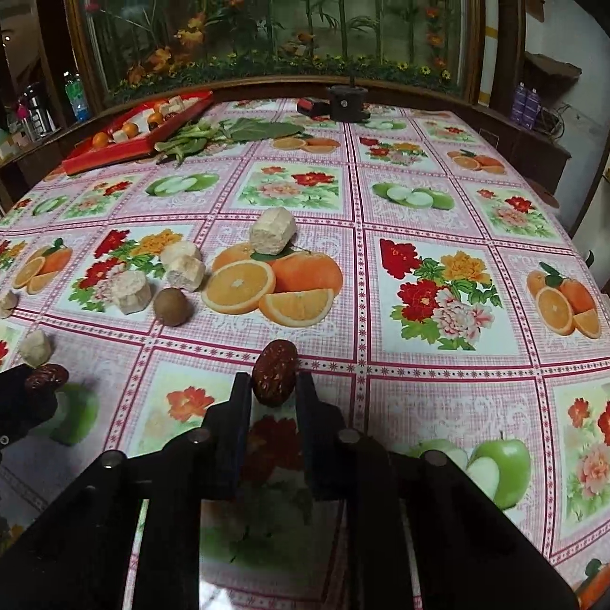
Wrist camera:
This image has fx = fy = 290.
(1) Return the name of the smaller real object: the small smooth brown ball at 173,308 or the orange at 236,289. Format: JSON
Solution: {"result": "small smooth brown ball"}
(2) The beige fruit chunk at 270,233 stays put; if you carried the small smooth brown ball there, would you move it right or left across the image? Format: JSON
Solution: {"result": "right"}
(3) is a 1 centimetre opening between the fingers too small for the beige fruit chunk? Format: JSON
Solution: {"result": true}
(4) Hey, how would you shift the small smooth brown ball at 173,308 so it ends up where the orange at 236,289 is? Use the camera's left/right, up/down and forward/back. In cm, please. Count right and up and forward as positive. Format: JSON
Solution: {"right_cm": 3.2, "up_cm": 1.2, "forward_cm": 2.6}
